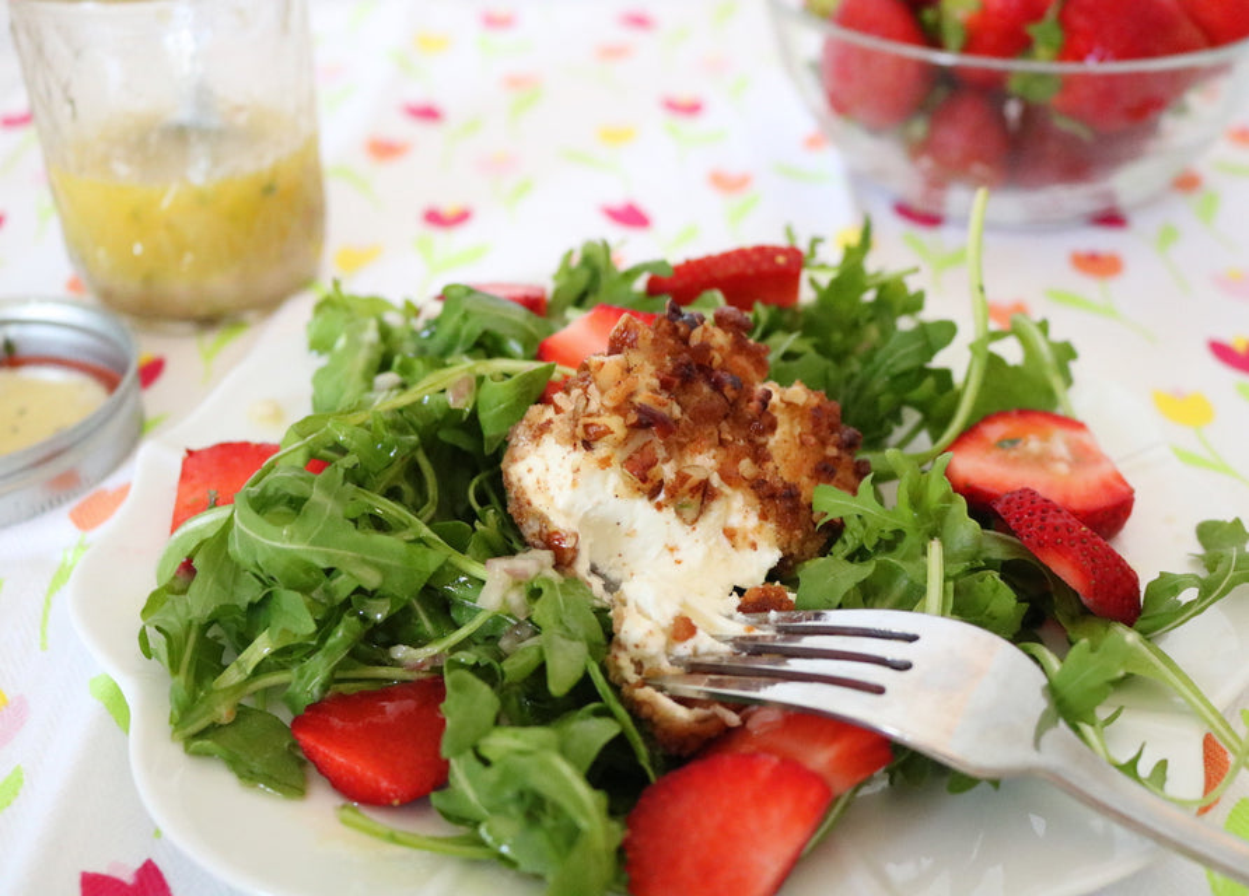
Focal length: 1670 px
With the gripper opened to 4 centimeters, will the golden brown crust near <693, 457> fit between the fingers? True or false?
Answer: False.
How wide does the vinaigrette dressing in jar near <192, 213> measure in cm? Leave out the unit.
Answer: 6
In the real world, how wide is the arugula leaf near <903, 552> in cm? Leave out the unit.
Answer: 3
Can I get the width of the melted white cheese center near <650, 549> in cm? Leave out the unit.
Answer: 5
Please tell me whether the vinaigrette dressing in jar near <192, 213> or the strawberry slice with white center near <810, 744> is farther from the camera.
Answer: vinaigrette dressing in jar
